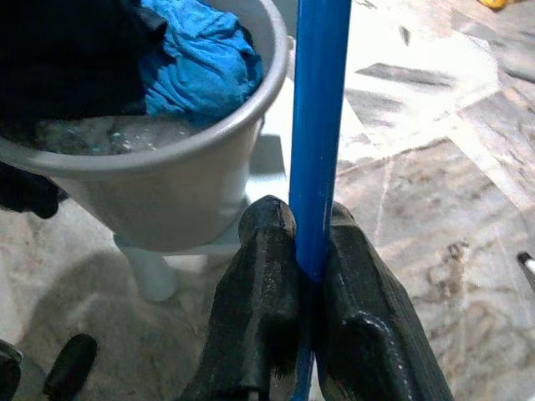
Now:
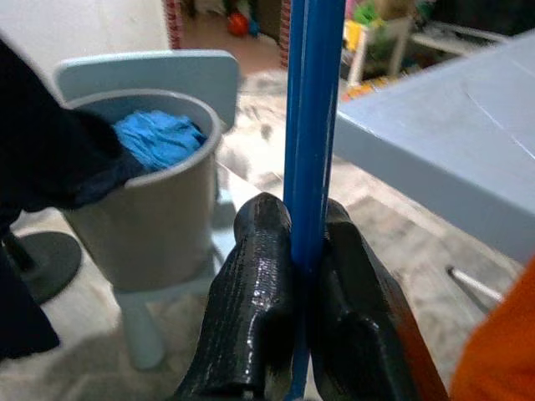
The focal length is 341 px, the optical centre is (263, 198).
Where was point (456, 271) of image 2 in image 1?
[529, 260]
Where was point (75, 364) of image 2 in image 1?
[83, 280]
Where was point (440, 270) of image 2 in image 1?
[509, 253]
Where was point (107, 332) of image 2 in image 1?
[117, 252]
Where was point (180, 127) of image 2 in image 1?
[222, 35]
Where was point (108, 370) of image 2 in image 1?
[116, 293]
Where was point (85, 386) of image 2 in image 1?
[93, 305]
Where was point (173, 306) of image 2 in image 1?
hidden
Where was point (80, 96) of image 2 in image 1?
out of view
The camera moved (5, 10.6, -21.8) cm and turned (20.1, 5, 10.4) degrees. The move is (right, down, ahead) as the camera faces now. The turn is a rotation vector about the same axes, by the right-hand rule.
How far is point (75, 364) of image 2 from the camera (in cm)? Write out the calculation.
Match in image 1: (83, 280)
Lens distortion: small
Corrected for the turn = (83, 280) rotated by (-20.1, -5, -10.4) degrees = (38, 480)
Shift in y = 480 - 364 = 116 px
Pixels from centre = 480 - 198 = 282 px
Depth = (focal length * move down - pixels from centre * move ahead) / shift = (341 * 10.6 - 282 * (-21.8)) / 116 = (3614.6 - (-6147.6)) / 116 = 9762.2 / 116 = 84.2 cm
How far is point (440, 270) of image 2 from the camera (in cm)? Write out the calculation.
Match in image 1: (509, 253)
Lens distortion: small
Corrected for the turn = (509, 253) rotated by (-20.1, -5, -10.4) degrees = (505, 333)
Shift in x = 505 - 440 = 65 px
Pixels from centre = 505 - 263 = 242 px
Depth = (focal length * move right - pixels from centre * move ahead) / shift = (341 * 5 - 242 * (-21.8)) / 65 = (1705 - (-5275.6)) / 65 = 6980.6 / 65 = 107.4 cm
